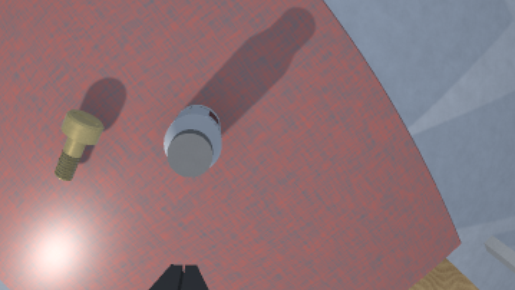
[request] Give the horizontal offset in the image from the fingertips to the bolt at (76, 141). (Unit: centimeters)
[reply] Left 11.0 centimeters.
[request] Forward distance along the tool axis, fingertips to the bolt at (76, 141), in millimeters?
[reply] 168 millimeters.
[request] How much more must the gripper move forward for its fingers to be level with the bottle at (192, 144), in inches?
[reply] 4.2 inches.
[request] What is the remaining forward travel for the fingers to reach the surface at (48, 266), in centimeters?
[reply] 20.7 centimeters.
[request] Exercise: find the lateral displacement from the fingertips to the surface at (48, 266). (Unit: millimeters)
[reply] Left 192 millimeters.
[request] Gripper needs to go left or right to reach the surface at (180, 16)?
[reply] Left.
